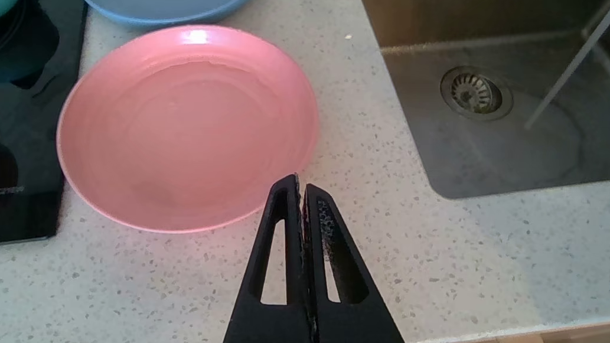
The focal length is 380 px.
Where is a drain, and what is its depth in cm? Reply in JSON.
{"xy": [480, 100], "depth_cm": 61.4}
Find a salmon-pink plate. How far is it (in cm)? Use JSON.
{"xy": [189, 126], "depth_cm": 33.8}
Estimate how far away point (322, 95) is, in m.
0.348
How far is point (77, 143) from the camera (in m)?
0.308
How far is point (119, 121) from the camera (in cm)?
33.8
